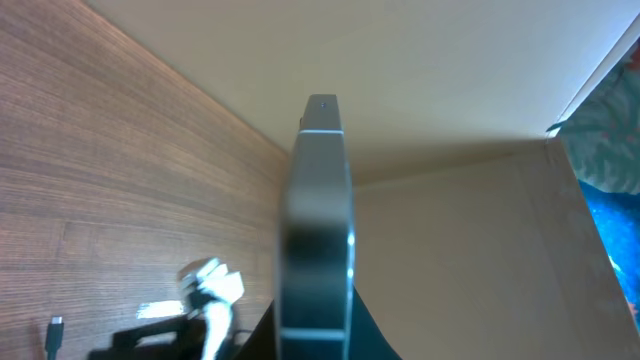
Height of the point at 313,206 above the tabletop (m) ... 0.349
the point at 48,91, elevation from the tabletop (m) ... 0.000
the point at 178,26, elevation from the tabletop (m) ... 0.073
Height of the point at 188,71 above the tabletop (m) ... 0.016
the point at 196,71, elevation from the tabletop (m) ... 0.027
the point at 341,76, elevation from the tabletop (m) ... 0.244
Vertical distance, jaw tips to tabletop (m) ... 0.332
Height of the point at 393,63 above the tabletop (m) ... 0.341
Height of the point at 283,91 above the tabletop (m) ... 0.129
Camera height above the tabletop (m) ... 0.371
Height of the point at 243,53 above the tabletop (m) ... 0.122
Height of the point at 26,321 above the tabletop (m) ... 0.000
